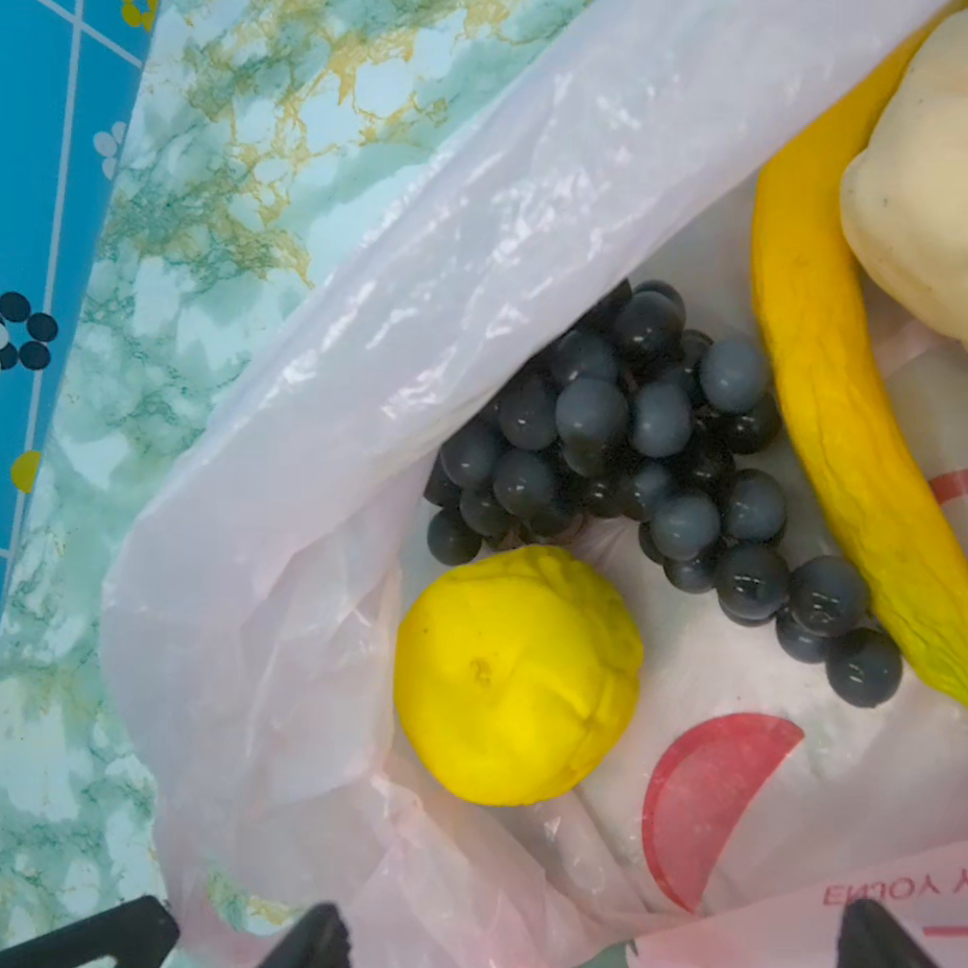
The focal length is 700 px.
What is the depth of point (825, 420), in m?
0.175
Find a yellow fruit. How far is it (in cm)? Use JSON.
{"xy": [515, 674], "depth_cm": 16.9}
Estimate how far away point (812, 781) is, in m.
0.194
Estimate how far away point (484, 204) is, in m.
0.111
